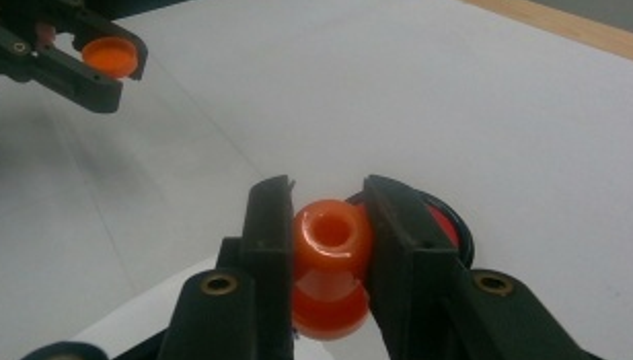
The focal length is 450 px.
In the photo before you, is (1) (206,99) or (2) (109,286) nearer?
(2) (109,286)

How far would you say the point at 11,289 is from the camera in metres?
0.20

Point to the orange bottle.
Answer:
(331,264)

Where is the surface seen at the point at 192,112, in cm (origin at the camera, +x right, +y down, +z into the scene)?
(-9.0, -4.9, 31.8)

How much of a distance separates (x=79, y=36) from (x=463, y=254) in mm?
218

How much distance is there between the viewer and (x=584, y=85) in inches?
13.04

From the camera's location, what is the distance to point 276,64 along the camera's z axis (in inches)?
14.44

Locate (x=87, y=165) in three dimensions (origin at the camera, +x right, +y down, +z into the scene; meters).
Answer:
(-0.146, -0.009, 0.275)

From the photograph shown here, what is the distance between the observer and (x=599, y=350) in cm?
18.0

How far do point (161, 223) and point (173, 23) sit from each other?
26.8 centimetres

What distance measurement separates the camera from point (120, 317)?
7.60 inches

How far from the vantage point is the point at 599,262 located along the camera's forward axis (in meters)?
0.21

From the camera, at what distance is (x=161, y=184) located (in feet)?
0.86

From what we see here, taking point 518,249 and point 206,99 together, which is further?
point 206,99

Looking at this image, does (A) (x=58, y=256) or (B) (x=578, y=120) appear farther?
(B) (x=578, y=120)

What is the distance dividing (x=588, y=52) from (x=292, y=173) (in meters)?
0.27

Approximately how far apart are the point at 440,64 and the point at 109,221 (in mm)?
270

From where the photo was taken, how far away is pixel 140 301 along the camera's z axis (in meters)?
0.20
